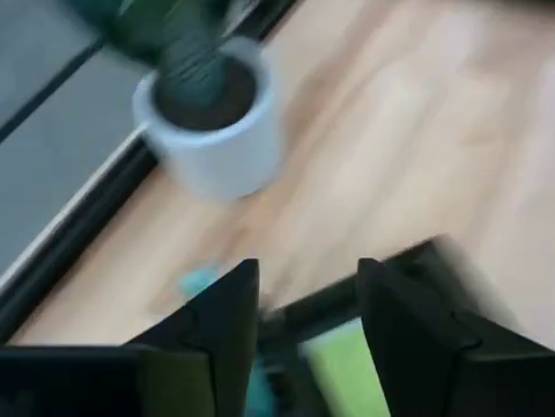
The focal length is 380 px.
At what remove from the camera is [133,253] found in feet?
0.938

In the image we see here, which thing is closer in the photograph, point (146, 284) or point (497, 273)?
point (497, 273)

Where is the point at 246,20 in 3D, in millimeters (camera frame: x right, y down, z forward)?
(-32, -193, 385)

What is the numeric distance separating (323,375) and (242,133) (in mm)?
155

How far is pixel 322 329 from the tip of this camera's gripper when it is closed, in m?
0.140

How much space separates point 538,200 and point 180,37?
0.263 metres

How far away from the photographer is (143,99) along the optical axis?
10.03 inches

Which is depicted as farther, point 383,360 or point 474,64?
point 474,64

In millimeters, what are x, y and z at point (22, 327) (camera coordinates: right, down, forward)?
(-185, 86, 267)

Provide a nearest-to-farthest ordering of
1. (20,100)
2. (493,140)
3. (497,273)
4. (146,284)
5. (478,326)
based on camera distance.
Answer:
(478,326) < (497,273) < (146,284) < (493,140) < (20,100)

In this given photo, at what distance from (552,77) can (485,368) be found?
0.366 meters

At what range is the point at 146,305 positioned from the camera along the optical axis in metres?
0.265

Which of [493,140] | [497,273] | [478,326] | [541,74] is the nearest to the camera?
[478,326]

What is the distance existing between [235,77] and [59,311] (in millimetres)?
210

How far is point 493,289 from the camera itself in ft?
0.797

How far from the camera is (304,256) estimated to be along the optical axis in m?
0.269

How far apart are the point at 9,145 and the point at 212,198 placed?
5.614ft

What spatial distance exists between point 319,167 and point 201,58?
0.442ft

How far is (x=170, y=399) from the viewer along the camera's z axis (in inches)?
1.60

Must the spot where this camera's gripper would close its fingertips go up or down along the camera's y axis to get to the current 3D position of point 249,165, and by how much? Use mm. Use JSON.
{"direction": "up", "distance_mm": 51}

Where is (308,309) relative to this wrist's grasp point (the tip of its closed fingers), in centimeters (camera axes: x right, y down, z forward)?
(0.9, 4.2, 12.0)

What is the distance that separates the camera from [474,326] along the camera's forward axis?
66mm

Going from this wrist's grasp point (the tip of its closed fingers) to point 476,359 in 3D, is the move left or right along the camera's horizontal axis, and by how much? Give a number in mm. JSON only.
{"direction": "right", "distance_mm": 19}

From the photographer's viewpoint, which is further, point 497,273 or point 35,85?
point 35,85

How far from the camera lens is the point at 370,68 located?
1.148ft

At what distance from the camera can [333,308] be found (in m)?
0.239

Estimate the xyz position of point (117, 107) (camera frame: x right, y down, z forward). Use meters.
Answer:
(-0.696, -0.440, 1.621)
